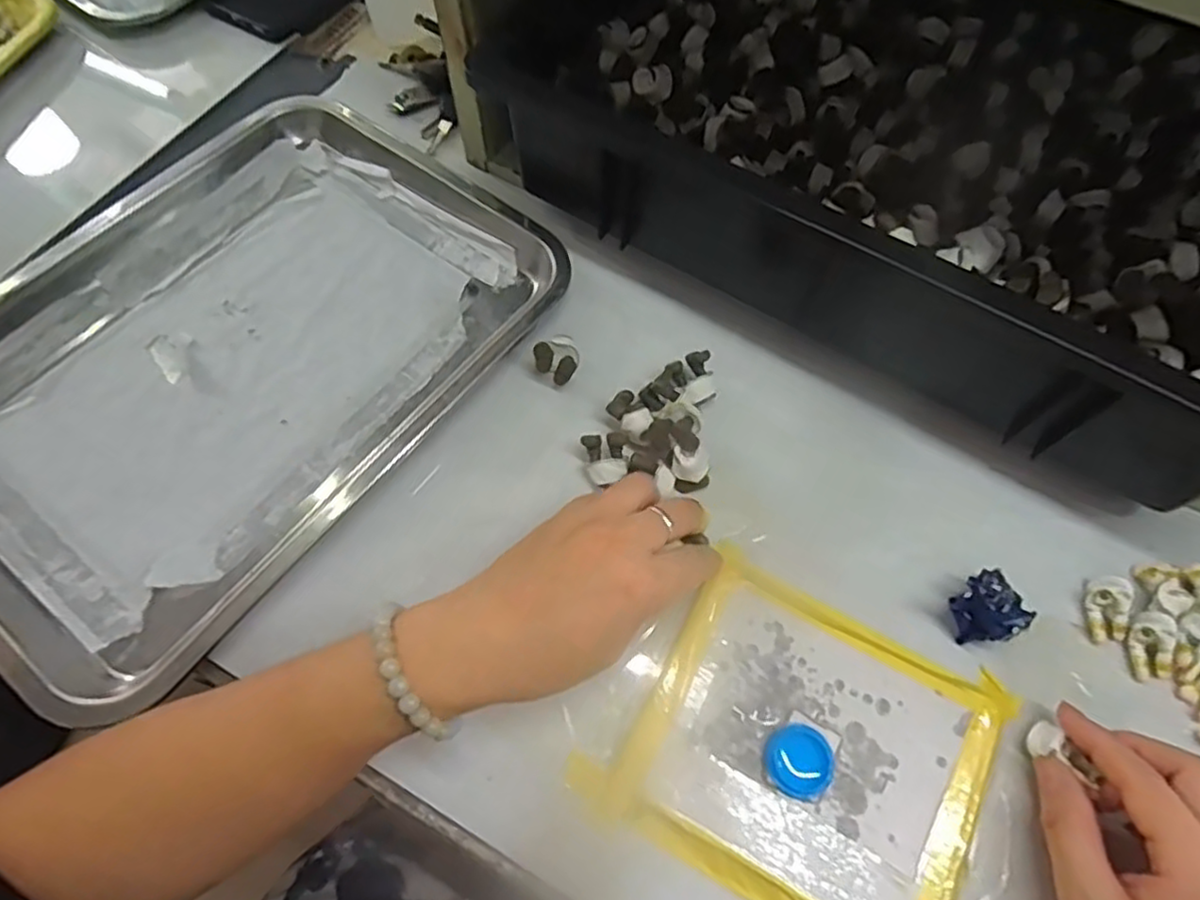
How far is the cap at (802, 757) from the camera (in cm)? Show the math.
Edges: (798, 722), (798, 800)
True size ≈ 3.5 cm
Size in pixels = 800 - 722 = 78 px
Focal length ≈ 670 px
Depth = focal length * true size / size in pixels = 670 * 3.5 / 78 = 30.1 cm
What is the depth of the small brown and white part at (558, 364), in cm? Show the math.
Edges: (558, 335), (558, 386)
True size ≈ 3.0 cm
Size in pixels = 386 - 335 = 51 px
Depth = focal length * true size / size in pixels = 670 * 3.0 / 51 = 39.4 cm
